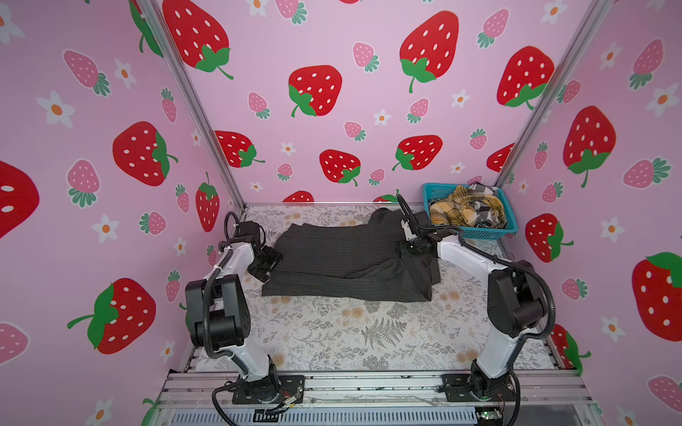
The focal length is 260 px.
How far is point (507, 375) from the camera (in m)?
0.651
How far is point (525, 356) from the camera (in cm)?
81.6
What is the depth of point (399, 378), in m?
0.784
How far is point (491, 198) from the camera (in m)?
1.086
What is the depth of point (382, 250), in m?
1.053
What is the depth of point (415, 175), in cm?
114.4
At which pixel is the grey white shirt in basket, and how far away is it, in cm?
(486, 217), 100.5 cm
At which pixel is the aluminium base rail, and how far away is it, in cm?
(177, 393), 76.1 cm
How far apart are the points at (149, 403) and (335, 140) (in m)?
1.010
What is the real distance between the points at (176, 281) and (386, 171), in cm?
88.4
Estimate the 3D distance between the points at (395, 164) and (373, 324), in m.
0.653
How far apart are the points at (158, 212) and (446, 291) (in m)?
0.964
